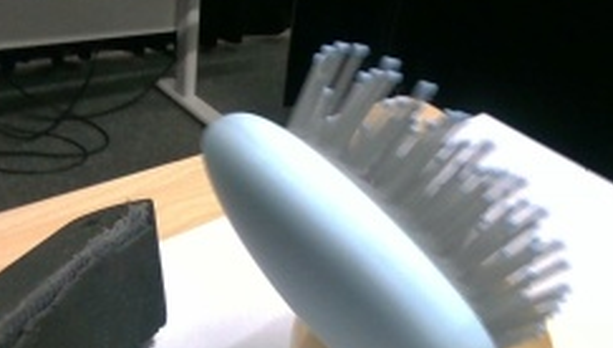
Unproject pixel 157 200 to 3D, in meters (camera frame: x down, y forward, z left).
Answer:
(0.019, 0.408, 0.104)

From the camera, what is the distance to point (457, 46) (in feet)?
4.824

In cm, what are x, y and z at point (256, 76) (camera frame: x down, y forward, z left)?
(-36.6, 211.7, 18.1)

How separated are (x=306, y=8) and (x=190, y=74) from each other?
1.540 feet

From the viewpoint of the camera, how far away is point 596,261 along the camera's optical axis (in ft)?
1.275

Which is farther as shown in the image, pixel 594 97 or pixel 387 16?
pixel 387 16

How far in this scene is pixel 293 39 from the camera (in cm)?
159.7

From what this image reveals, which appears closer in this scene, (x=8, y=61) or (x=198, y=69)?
(x=8, y=61)

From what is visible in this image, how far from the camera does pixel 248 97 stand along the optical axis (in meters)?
1.978

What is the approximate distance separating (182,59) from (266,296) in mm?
1538

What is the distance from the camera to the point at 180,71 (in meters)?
1.787

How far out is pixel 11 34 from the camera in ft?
4.835

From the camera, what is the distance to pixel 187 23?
1696 mm

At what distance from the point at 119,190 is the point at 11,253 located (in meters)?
0.085

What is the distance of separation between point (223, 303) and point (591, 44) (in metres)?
1.197

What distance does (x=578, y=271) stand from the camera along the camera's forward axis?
0.376 meters

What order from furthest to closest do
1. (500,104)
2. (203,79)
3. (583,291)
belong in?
(203,79), (500,104), (583,291)

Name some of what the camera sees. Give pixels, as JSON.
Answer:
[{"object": "blue hairbrush", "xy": [377, 261]}]
